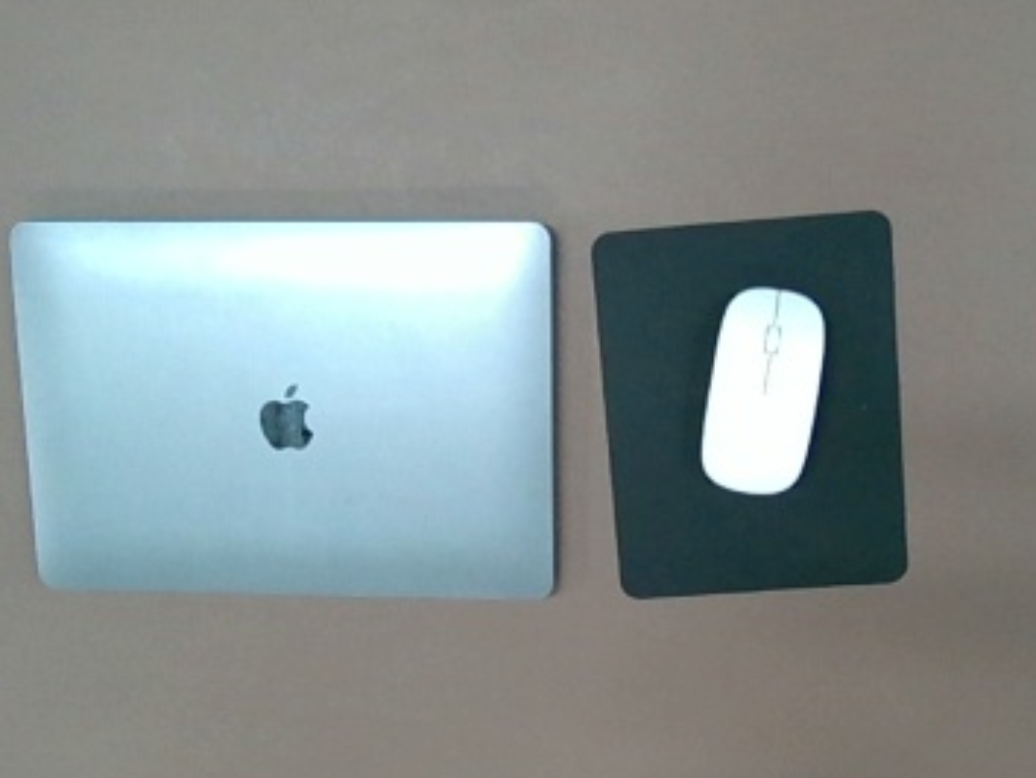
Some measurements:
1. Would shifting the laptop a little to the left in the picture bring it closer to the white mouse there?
no
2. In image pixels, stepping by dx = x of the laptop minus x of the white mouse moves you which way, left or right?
left
